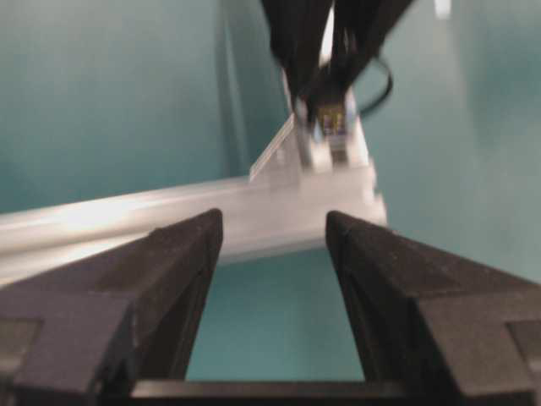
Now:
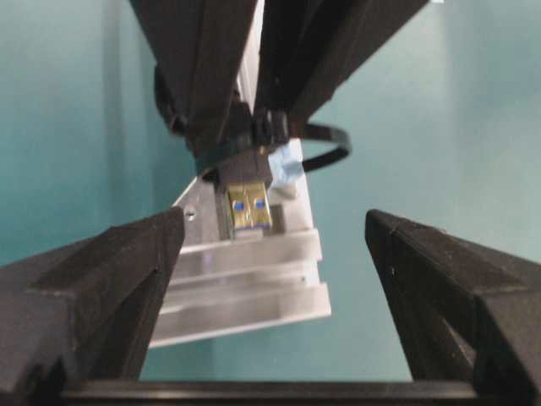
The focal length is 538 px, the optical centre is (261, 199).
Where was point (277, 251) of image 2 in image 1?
[343, 182]
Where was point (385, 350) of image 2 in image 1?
hidden
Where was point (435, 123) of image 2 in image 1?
[452, 108]
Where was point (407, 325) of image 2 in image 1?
on the gripper
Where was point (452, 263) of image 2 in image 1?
on the gripper
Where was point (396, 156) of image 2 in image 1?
[424, 131]
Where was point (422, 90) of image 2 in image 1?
[439, 86]
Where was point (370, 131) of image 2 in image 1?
[403, 114]
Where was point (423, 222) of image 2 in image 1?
[449, 177]
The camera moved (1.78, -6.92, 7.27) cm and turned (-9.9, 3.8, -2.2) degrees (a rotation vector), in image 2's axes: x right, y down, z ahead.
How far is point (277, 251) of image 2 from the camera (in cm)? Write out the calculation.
Same point in image 1: (343, 182)
Lens distortion: small
With the camera's turn undone = (343, 182) rotated by (9.9, -3.8, 2.2) degrees = (310, 91)
Shift in y = 91 - 251 = -160 px
Pixels from centre = 91 - 199 = -108 px
Depth = (focal length × move down - pixels from centre × move ahead) / shift = (538 × (-6.92) - (-108) × 7.27) / (-160) = (-3722.96 - (-785.16)) / (-160) = -2937.8 / (-160) = 18.4 cm
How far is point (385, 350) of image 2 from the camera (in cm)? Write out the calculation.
Same point in image 1: hidden, so can't triangulate
Depth ≈ 21.4 cm
